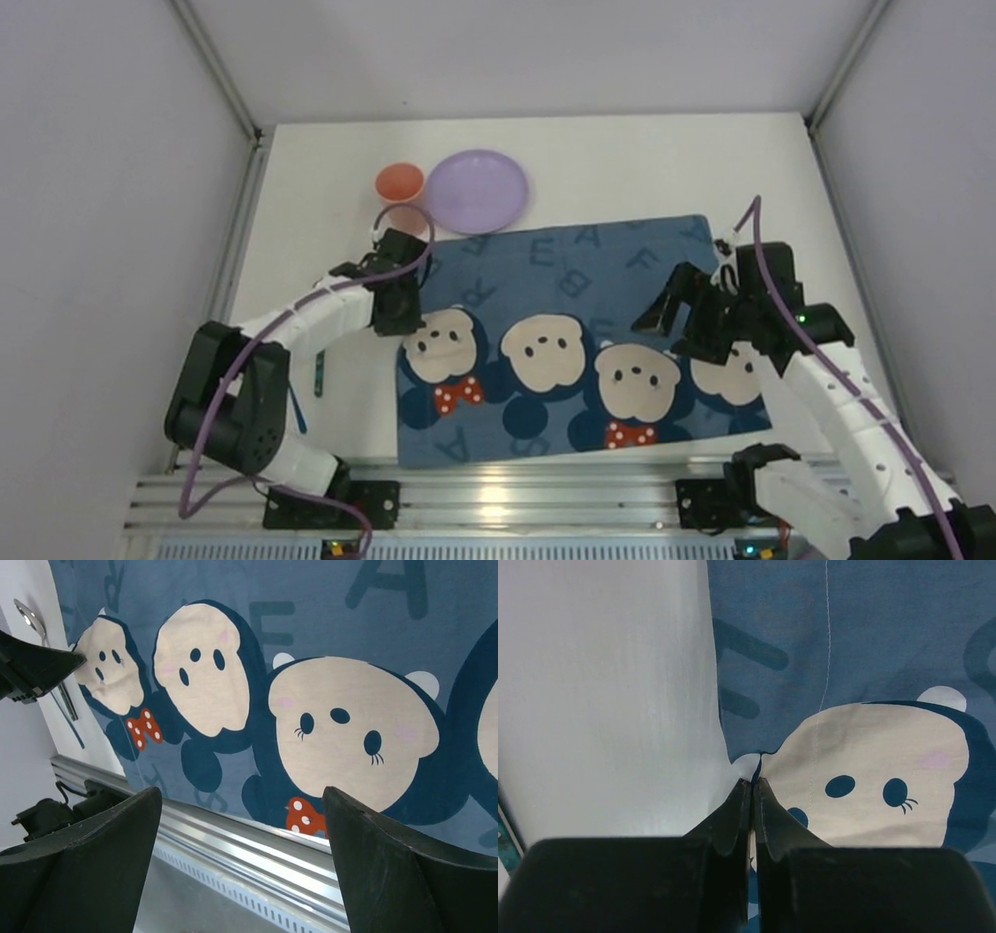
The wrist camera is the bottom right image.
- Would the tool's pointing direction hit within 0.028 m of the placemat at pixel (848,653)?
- no
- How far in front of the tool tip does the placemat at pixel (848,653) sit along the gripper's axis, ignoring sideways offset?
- The approach-axis offset between the TCP and the placemat at pixel (848,653) is 0.035 m.
